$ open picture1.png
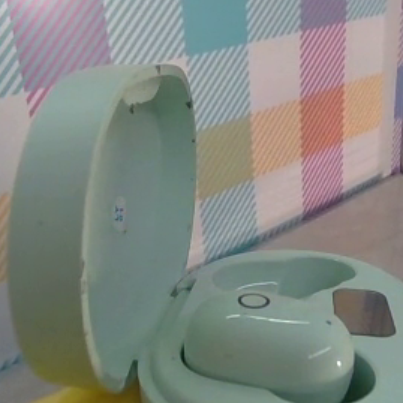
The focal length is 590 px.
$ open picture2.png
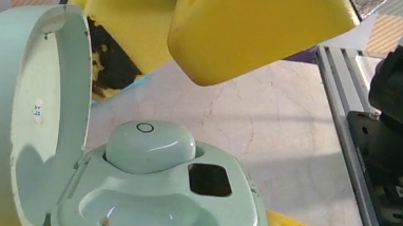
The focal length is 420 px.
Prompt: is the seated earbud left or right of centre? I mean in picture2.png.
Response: Left.

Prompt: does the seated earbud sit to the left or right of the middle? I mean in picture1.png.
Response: Right.

